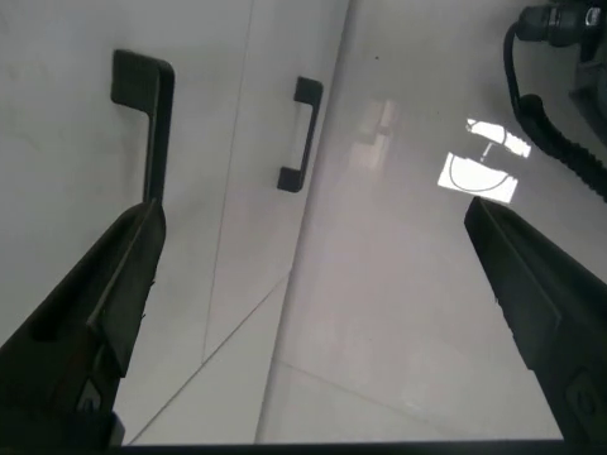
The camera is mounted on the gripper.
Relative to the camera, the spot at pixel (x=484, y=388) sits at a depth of 56.6 cm.
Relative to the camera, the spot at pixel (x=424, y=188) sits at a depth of 52.9 cm.
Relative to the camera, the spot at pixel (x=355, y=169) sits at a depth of 54.9 cm.
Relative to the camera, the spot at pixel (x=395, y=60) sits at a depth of 50.3 cm.
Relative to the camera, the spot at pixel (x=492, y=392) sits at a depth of 56.5 cm.
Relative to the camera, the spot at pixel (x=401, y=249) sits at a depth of 55.6 cm.
